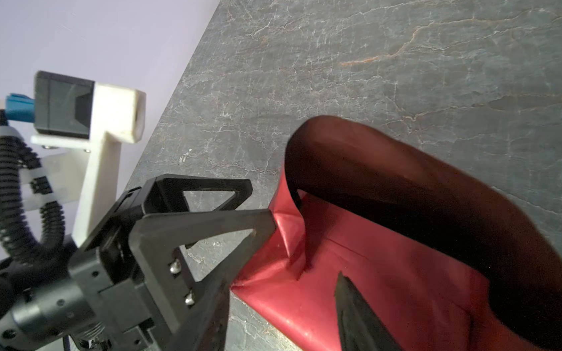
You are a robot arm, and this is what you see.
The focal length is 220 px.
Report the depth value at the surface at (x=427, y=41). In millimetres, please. 275 mm
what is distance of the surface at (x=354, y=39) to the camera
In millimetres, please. 329 mm
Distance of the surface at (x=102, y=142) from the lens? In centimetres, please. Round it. 13 cm
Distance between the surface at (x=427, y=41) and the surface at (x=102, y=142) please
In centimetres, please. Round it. 35 cm
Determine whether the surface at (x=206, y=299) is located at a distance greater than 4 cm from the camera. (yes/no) yes
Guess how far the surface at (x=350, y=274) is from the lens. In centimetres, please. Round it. 13 cm
